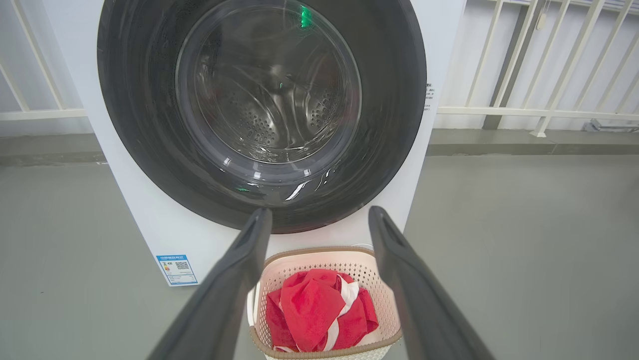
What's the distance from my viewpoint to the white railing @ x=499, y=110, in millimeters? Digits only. 1417
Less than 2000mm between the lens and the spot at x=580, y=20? Yes
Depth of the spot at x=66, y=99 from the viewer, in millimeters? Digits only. 1026
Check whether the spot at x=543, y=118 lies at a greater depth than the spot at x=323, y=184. Yes
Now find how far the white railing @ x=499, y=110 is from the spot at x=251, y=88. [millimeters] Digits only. 1565
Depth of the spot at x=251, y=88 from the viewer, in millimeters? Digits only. 424
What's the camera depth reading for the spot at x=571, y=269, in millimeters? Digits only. 667
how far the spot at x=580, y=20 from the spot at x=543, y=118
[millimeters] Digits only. 529
